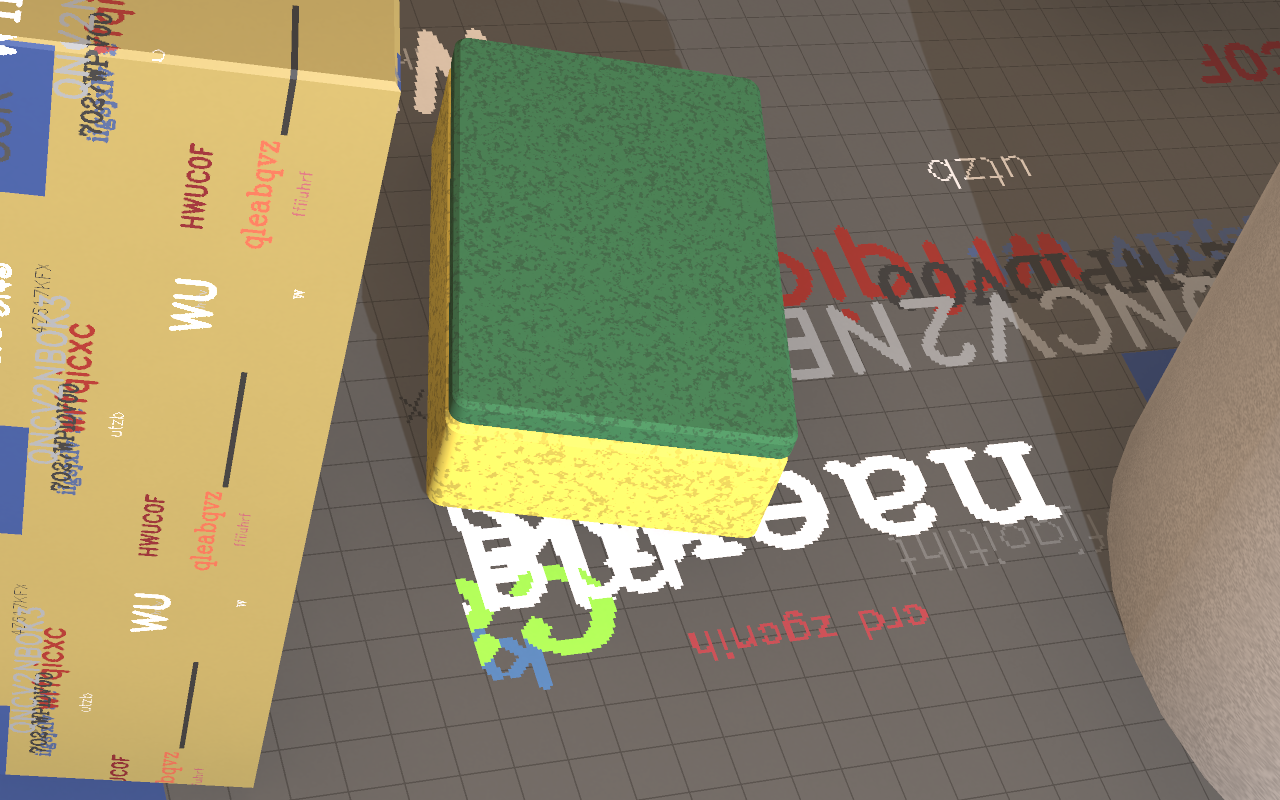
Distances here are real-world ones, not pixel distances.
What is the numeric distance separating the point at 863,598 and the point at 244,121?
8.09 inches

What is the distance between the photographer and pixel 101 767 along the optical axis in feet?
1.296

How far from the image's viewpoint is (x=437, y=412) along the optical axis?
1.467 ft

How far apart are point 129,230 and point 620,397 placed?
0.489 feet

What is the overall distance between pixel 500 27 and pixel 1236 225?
0.173 m

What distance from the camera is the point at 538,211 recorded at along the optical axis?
462mm

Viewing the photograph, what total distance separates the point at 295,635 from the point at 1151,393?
0.194m

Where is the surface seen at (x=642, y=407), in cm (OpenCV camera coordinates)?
(0.0, 0.1, 43.6)

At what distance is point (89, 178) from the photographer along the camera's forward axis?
0.294m

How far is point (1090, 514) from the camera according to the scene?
488 millimetres

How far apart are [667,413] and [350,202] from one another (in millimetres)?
144

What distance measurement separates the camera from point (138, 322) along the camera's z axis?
1.032ft

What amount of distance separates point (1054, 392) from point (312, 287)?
0.768 ft

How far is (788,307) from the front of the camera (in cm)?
50.6

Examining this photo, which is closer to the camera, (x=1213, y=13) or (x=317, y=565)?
(x=317, y=565)

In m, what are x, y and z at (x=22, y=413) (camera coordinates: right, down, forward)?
(-0.083, 0.002, 0.327)

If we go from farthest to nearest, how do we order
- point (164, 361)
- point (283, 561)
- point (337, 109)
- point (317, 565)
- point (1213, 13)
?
point (1213, 13), point (317, 565), point (283, 561), point (164, 361), point (337, 109)

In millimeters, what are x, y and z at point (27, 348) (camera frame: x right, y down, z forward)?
(-79, -7, 317)

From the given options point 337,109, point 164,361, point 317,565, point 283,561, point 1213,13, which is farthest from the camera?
point 1213,13

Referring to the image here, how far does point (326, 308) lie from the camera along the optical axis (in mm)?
315

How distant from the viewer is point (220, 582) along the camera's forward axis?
359 millimetres

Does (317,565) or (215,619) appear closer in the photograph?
(215,619)

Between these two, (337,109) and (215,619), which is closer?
(337,109)
